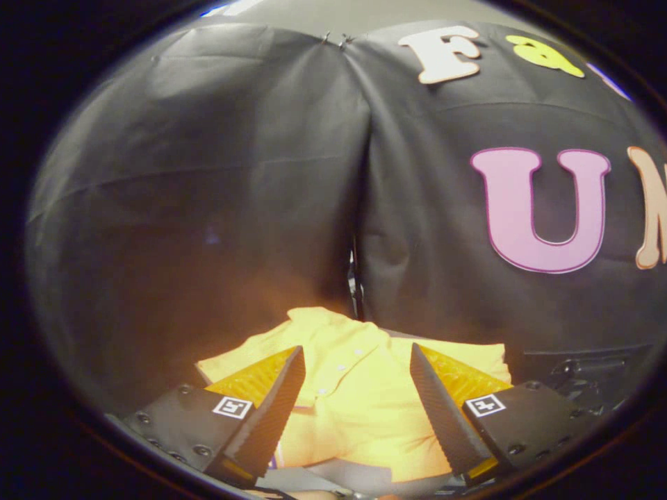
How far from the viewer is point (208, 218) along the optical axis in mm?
379

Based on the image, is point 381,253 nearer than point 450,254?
No

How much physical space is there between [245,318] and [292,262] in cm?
17.5

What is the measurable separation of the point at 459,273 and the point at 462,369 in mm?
459

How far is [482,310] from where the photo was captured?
0.450m

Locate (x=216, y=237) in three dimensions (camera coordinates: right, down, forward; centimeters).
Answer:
(-22.4, -3.0, 39.4)

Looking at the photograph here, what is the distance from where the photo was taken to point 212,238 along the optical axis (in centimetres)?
38.9

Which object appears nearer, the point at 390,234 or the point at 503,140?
the point at 503,140

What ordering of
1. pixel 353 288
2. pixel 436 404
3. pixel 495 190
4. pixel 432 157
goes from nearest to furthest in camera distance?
pixel 436 404
pixel 495 190
pixel 432 157
pixel 353 288

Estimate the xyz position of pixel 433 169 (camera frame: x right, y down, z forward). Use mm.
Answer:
(225, -219, 459)

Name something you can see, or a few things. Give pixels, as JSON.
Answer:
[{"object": "dark fixture", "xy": [590, 378]}]

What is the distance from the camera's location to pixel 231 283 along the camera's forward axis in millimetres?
420

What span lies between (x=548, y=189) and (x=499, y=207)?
0.127 metres

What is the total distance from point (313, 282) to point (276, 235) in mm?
159

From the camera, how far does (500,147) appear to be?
0.333 m

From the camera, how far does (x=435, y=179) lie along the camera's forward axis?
467 millimetres

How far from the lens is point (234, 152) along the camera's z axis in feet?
1.262

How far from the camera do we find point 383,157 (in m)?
0.502
